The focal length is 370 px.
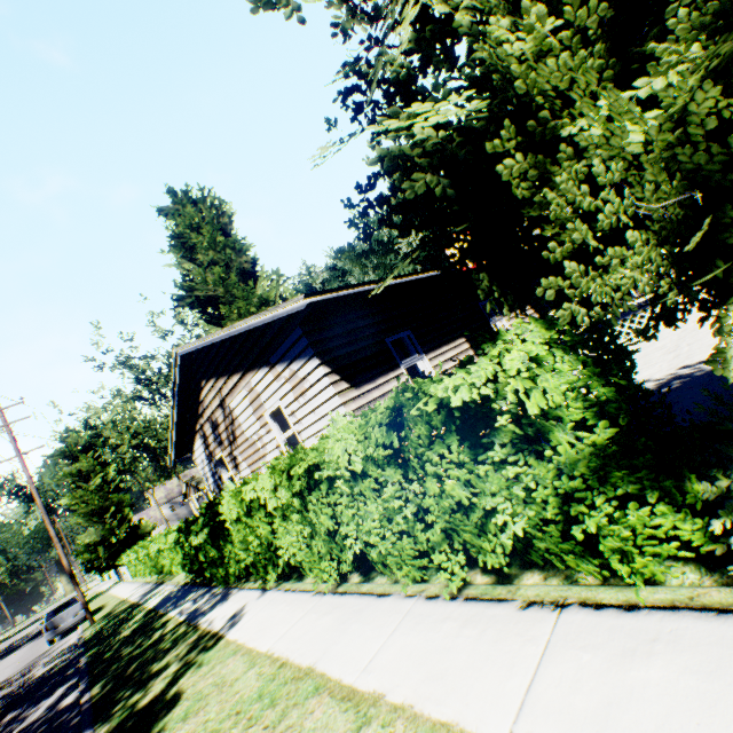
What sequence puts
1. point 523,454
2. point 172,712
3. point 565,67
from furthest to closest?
point 172,712 > point 523,454 > point 565,67

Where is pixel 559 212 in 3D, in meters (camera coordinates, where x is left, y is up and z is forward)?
(-0.77, 0.62, 1.47)

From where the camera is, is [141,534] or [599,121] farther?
[141,534]

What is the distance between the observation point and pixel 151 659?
294 inches

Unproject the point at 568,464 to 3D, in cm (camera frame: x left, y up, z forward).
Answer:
(-153, -74, 278)

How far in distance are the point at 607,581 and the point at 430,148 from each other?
371 centimetres

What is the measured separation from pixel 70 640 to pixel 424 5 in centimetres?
2515

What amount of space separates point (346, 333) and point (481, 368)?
535 cm

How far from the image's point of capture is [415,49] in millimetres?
2314

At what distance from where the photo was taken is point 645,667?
221cm

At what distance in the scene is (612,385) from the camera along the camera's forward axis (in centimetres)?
300

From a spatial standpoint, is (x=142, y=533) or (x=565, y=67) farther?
(x=142, y=533)

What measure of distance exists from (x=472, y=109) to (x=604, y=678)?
3607 mm

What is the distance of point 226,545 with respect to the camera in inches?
357

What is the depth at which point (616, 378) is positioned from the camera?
3.06 metres

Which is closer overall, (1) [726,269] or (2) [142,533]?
(1) [726,269]

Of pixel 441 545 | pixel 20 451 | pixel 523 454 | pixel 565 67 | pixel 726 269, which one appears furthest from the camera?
pixel 20 451

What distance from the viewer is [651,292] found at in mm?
2176

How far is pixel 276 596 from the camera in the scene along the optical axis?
7.00m

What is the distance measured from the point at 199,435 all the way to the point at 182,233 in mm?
13465

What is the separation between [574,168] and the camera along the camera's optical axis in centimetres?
147

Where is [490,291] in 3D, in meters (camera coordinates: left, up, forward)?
(-1.24, 0.75, 3.64)

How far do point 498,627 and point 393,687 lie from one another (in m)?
1.05
